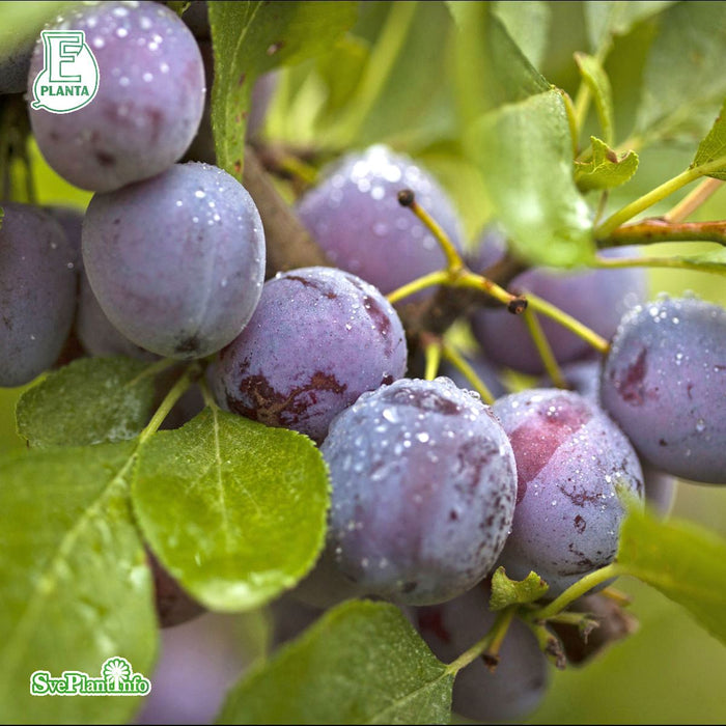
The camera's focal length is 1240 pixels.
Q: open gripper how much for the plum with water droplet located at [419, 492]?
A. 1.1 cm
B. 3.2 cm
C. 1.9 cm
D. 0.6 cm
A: B
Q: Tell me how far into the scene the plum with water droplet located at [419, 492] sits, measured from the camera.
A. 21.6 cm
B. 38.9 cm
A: A
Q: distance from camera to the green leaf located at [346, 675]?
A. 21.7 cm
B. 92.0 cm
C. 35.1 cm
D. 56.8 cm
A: A
